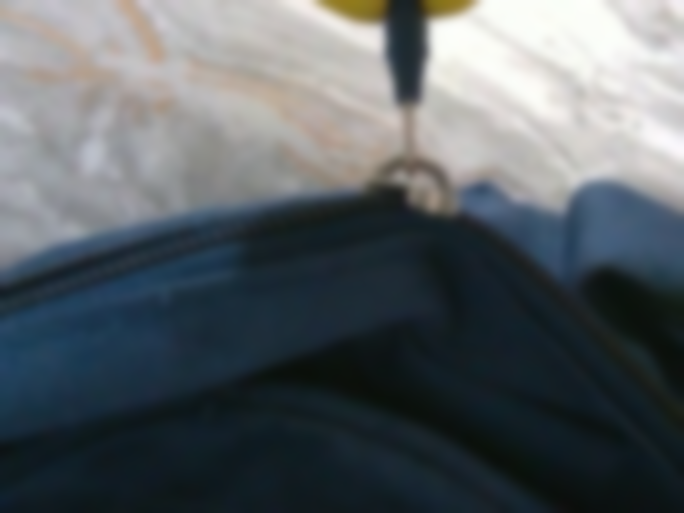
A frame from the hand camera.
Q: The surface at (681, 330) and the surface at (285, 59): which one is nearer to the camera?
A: The nearer one is the surface at (681, 330).
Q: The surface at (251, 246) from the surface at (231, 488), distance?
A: The distance is about 6.1 centimetres.
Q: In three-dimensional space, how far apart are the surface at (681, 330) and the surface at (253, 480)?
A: Close to 8.9 centimetres.
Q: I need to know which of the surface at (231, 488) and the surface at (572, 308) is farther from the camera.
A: The surface at (231, 488), I'd say.
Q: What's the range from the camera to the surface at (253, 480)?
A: That's 13.4 centimetres.
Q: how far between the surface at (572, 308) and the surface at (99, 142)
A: About 11.4 centimetres.
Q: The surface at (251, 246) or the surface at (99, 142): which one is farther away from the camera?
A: The surface at (99, 142) is further away.
